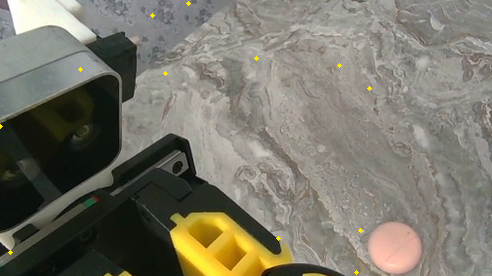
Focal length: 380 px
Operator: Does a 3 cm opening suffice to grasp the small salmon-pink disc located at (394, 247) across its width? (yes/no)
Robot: No
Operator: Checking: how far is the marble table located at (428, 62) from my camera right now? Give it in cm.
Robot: I'd estimate 48.1 cm.
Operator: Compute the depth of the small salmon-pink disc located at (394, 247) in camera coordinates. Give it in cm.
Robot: It's about 35.6 cm away.
